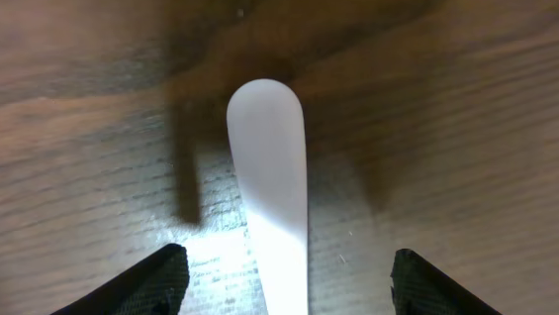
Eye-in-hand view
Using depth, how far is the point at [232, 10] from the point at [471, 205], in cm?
Estimated: 10.2 cm.
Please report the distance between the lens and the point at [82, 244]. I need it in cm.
The point at [82, 244] sits about 11.3 cm away.
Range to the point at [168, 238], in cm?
Close to 11.3 cm.
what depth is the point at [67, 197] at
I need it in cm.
About 10.8 cm.
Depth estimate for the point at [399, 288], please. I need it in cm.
9.1 cm or so.
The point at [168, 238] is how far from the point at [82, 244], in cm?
Straight line: 3.0 cm.
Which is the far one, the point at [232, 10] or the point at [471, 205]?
The farther one is the point at [471, 205].
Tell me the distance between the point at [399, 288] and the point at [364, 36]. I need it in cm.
7.4 cm or so.
